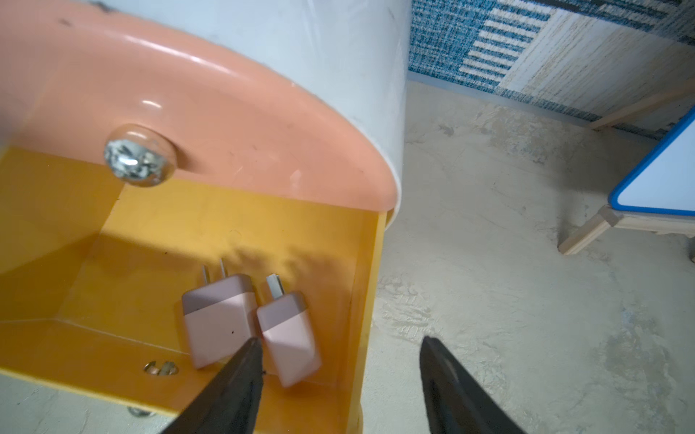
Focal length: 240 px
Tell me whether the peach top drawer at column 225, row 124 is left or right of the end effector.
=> left
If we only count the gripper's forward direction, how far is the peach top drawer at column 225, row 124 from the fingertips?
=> 2.6 cm
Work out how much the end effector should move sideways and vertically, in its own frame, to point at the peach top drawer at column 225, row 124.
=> 4.2 cm to the left, 7.6 cm up
